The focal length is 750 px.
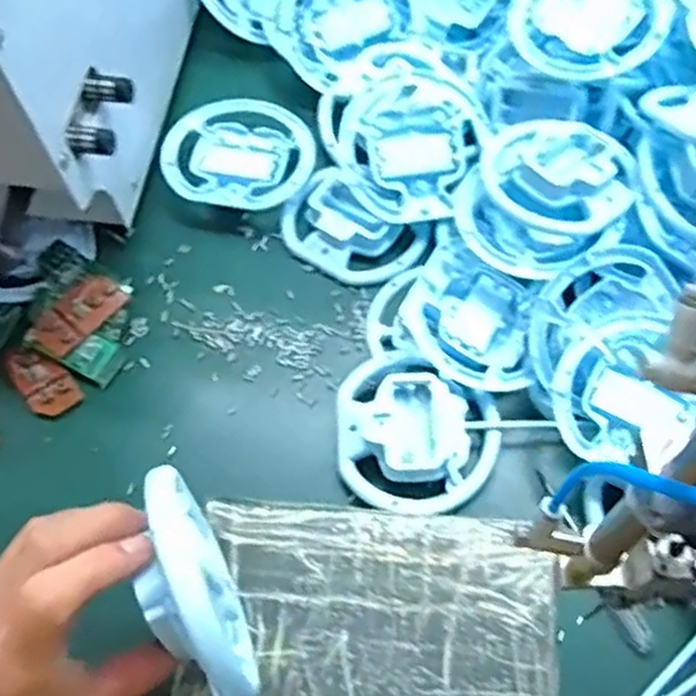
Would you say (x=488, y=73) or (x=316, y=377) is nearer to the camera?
(x=316, y=377)

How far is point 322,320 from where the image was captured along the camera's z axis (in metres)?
0.519

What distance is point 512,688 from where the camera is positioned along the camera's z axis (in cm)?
37.4

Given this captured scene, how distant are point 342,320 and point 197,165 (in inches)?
6.31

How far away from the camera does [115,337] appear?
512 millimetres

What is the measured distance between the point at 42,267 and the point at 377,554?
29.9 cm

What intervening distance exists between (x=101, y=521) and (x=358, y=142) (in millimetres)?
329

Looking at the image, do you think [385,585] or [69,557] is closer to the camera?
[69,557]

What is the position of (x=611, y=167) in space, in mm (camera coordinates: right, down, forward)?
(164, -110, 467)

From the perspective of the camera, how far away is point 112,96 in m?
0.481

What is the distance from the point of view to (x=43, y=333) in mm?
503

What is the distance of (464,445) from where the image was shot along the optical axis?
1.464 ft

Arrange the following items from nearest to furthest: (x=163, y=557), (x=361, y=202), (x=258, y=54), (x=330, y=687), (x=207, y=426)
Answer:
(x=163, y=557), (x=330, y=687), (x=207, y=426), (x=361, y=202), (x=258, y=54)

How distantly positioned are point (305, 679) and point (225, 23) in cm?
49.6

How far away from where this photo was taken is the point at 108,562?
0.934ft

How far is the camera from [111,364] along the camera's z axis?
1.655ft

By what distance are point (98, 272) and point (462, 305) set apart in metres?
0.248

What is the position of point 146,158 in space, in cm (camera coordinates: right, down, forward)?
(-13.9, -13.0, 56.3)

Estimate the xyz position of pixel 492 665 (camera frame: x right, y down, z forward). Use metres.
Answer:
(0.078, 0.171, 0.381)

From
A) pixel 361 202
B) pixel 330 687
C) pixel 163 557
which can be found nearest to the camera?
pixel 163 557

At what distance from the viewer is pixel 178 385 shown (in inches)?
19.66

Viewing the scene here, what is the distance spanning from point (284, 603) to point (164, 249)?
271 mm
